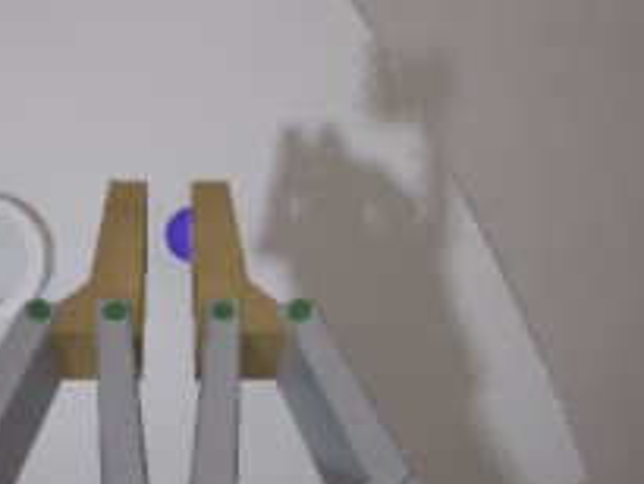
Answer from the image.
A string stretched from pixel x=532, y=180 to pixel x=240, y=196 would measure 112.6 centimetres.
In the real scene, pixel x=381, y=397 and pixel x=45, y=55 are separated by 40.4 centimetres, point to point.
The real-world distance between pixel x=378, y=121 and pixel x=89, y=218 is approximately 25.3 centimetres.
